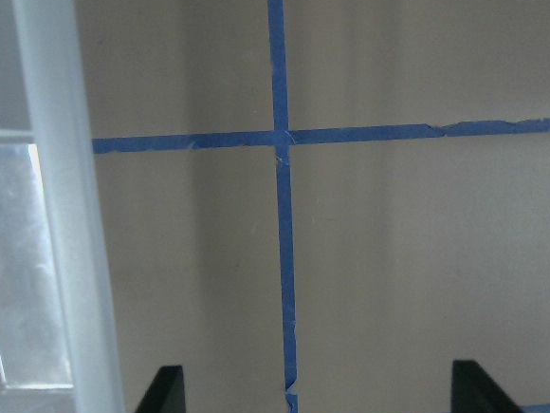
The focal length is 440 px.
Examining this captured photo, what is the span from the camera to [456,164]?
314 mm

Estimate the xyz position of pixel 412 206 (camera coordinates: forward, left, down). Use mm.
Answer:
(320, -101, 0)

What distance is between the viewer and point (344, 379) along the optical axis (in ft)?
1.152

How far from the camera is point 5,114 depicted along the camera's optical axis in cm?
29.6

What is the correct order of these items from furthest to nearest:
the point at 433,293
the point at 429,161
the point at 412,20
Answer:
the point at 433,293 → the point at 429,161 → the point at 412,20

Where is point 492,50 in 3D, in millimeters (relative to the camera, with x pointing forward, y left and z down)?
(297, -147, -105)

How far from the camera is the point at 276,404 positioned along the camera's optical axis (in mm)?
354

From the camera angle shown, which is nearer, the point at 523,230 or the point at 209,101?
the point at 209,101

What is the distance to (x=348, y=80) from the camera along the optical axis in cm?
29.8

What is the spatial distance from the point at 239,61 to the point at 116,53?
0.080 m

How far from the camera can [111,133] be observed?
0.301 metres

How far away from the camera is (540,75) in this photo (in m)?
0.301

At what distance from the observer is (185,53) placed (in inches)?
11.46

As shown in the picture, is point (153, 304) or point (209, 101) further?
point (153, 304)

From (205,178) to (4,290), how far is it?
17.0cm

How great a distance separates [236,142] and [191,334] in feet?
0.493

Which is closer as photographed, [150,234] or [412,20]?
[412,20]

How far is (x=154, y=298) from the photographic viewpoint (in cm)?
33.0

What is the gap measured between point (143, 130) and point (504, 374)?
33.9 cm

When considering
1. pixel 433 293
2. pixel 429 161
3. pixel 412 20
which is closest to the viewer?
pixel 412 20

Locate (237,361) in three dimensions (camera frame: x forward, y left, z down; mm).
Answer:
(344, 29, 121)

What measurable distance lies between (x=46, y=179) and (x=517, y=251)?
0.346 m

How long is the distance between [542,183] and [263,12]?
233 mm
